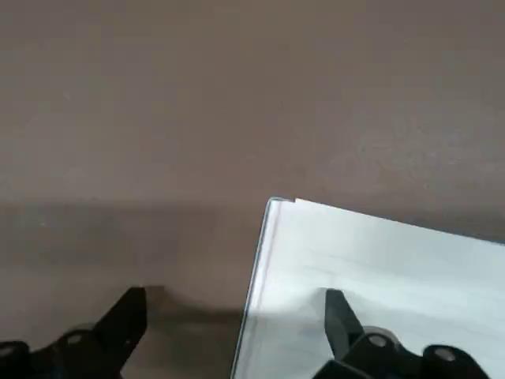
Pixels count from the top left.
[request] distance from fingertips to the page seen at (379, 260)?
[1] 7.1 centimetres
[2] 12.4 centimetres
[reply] 1
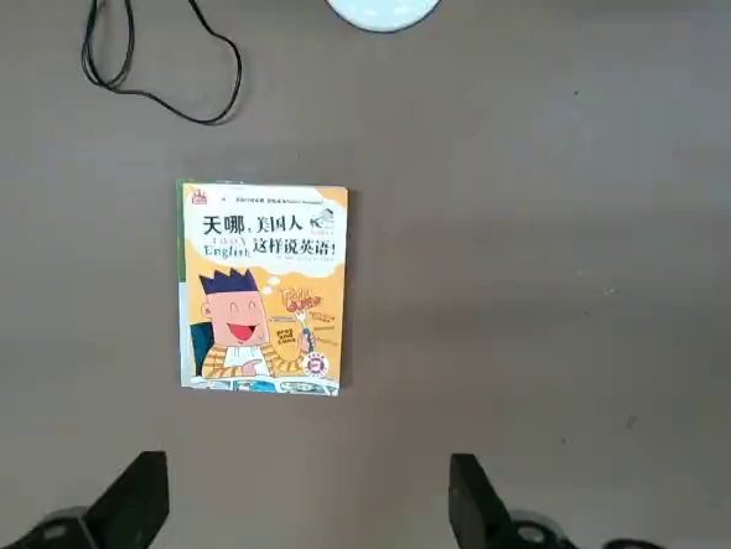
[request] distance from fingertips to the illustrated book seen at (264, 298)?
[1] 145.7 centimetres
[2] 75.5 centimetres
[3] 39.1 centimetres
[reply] 3
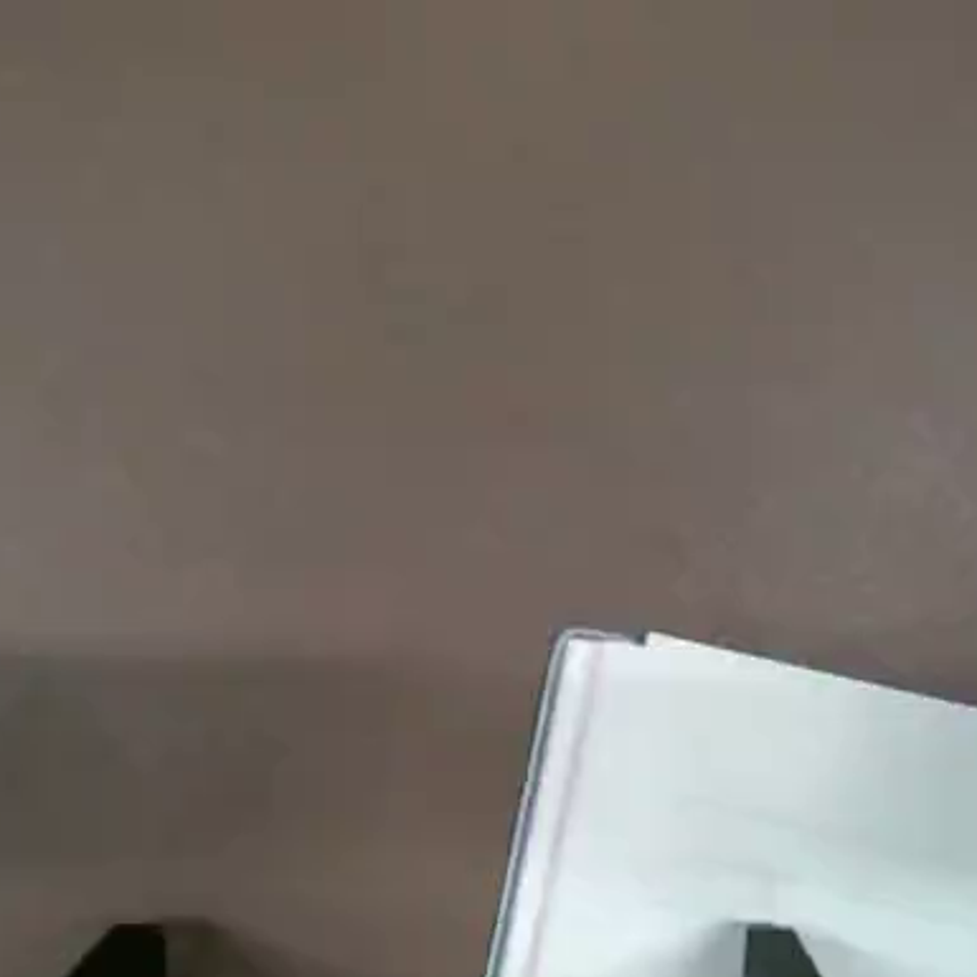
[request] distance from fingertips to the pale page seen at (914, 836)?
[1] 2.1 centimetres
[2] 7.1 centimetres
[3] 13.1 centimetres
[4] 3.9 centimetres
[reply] 2
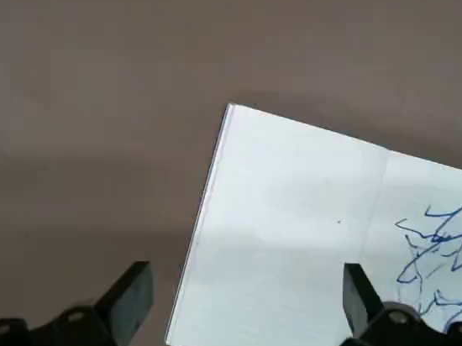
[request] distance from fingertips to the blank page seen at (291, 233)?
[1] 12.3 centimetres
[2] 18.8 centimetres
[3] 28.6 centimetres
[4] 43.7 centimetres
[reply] 1
